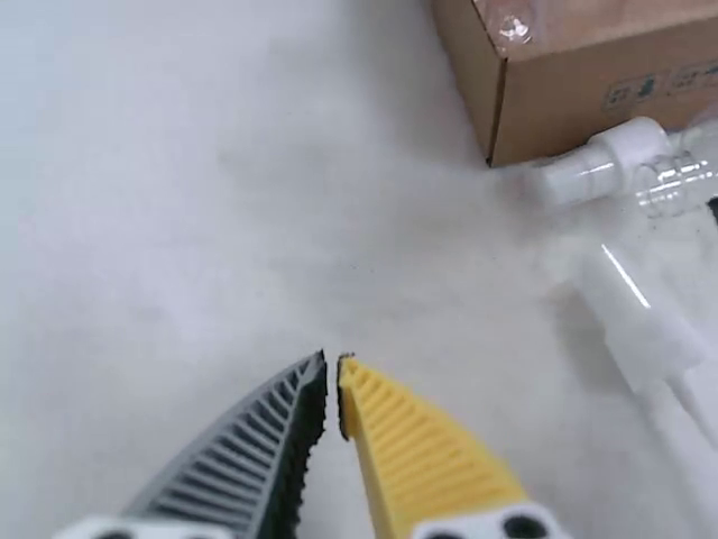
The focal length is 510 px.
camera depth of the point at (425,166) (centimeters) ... 20
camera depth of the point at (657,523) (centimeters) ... 14
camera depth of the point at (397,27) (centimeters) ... 24
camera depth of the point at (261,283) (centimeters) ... 19
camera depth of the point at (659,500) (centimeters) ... 15
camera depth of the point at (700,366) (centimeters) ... 16
